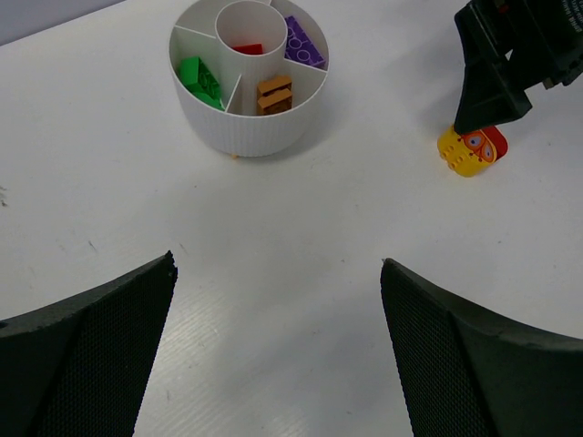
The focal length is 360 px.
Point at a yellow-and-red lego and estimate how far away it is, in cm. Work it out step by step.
Position in the image: (470, 152)
Edges: (447, 161), (495, 128)
Size in the image = √((495 − 447)² + (161 − 128)²) = 58 px
Actual size ≈ 6.4 cm
Distance = focal length × actual size / size in the image = 360 × 6.4 / 58 = 39.7 cm
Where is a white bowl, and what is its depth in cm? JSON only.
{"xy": [231, 131], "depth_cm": 32.5}
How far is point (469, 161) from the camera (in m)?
0.397
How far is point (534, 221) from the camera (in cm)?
41.4
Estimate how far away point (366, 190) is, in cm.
39.9
